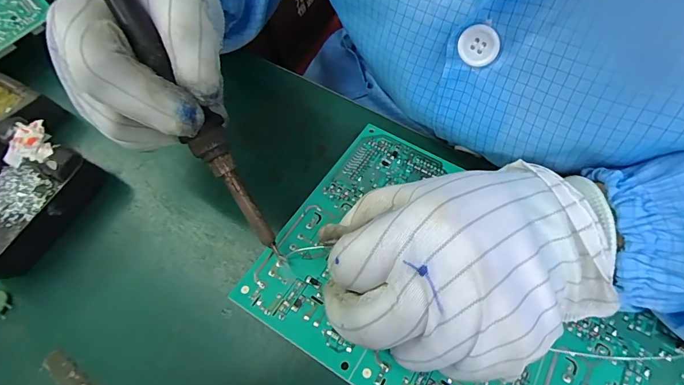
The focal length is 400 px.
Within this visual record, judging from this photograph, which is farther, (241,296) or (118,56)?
(241,296)

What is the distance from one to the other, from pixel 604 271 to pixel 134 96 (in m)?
0.216

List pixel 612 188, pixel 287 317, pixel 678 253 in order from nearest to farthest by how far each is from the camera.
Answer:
pixel 678 253 < pixel 612 188 < pixel 287 317

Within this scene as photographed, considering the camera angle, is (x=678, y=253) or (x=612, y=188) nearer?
(x=678, y=253)

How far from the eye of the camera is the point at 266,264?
220 millimetres

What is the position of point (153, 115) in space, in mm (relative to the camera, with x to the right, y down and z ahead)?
(-82, -34, 177)

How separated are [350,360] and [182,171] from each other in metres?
0.183

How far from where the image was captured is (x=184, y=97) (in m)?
0.180

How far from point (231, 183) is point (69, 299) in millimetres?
154

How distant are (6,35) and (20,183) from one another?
12.7 centimetres

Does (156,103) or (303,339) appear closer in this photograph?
(156,103)

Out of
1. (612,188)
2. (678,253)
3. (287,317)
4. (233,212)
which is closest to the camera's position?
(678,253)

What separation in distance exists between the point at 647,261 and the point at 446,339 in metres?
0.094

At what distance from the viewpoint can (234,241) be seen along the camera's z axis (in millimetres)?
264

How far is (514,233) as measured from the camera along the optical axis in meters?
0.159

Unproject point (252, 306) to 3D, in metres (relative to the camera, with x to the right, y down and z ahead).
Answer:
(-0.046, 0.059, 0.209)

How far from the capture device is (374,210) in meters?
0.196

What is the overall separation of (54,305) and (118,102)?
171mm

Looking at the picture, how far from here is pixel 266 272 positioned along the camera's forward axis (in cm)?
21.8

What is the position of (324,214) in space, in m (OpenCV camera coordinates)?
(-0.010, 0.013, 0.237)

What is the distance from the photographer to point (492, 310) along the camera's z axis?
14.8 cm

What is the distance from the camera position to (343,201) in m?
0.241

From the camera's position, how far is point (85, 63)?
0.542 feet
